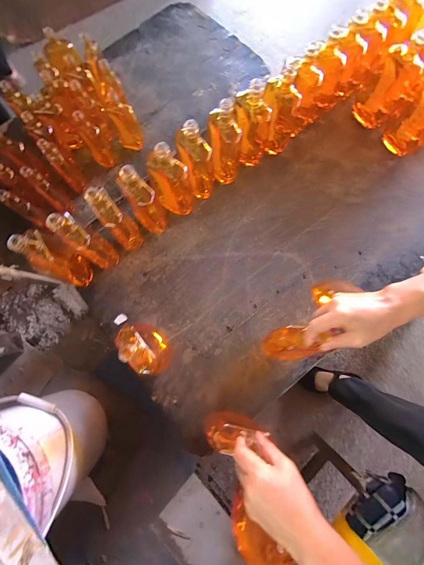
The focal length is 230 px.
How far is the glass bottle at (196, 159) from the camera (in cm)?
53.5
